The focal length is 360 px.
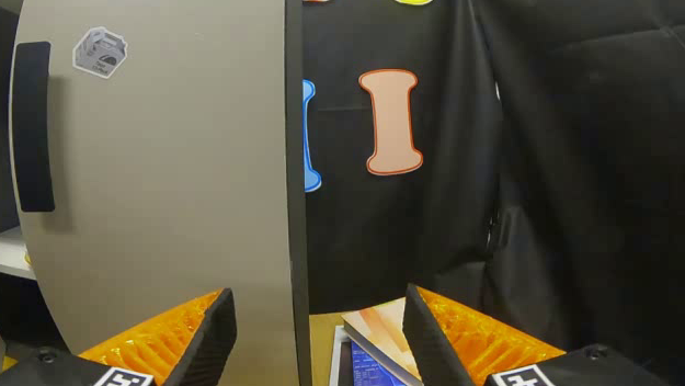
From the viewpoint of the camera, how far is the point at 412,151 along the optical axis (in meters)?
1.003

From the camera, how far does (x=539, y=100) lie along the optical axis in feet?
2.473

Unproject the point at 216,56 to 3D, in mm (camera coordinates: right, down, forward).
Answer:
(-105, -127, 257)

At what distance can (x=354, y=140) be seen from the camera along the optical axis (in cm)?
96.4

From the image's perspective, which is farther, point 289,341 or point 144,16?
point 289,341

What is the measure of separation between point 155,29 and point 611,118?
780 millimetres

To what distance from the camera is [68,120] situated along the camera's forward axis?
0.651ft

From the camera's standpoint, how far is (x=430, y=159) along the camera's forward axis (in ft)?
3.336

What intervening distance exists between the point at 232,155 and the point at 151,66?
0.358ft

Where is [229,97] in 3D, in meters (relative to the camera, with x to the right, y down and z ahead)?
(-0.095, -0.090, 0.271)

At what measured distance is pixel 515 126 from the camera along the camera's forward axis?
0.876 metres

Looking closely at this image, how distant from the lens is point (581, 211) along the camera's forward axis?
663 millimetres

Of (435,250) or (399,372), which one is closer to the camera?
(399,372)

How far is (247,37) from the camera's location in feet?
0.879

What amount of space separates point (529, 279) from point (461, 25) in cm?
88.8

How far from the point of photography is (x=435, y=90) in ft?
3.248

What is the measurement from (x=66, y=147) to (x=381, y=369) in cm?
53.1

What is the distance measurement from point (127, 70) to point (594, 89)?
808mm

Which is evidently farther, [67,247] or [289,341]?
[289,341]

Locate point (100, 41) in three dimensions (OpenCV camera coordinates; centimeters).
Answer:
(-18.8, -12.6, 19.7)

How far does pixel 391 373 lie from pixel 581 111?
27.47 inches

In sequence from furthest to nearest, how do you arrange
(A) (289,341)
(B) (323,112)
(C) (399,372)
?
(B) (323,112), (C) (399,372), (A) (289,341)

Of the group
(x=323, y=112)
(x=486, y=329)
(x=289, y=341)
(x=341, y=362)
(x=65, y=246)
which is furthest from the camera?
(x=323, y=112)
